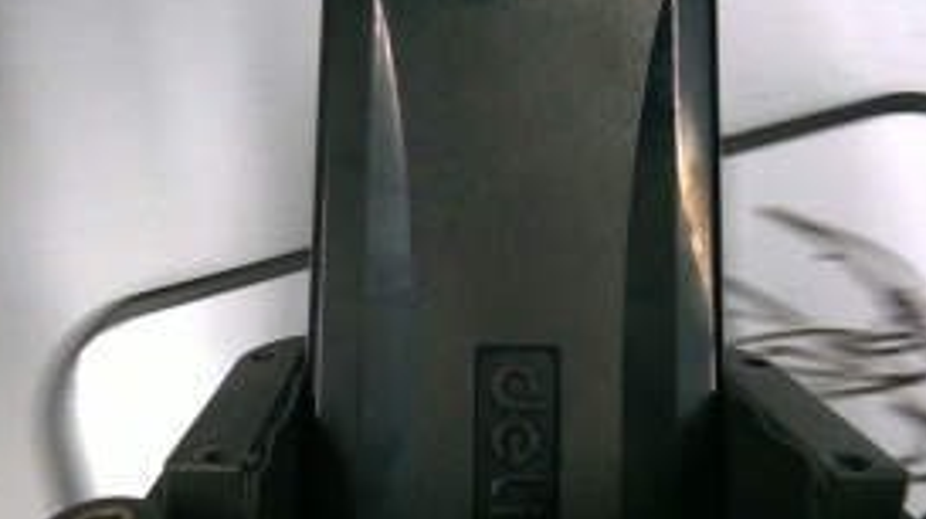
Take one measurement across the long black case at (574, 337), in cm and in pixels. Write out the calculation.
Physical size ≈ 4.3 cm
Edges: (313, 337), (717, 337)
Apparent size = 717 - 313 = 404 px
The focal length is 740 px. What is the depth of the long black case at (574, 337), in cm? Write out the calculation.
Depth = focal length * physical size / apparent size = 740 * 4.3 / 404 = 7.9 cm
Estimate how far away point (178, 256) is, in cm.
11.5
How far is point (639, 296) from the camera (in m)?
0.077
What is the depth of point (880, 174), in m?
0.119
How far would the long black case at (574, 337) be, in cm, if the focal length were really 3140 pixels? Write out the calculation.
Depth = focal length * physical size / apparent size = 3140 * 4.3 / 404 = 33.4 cm
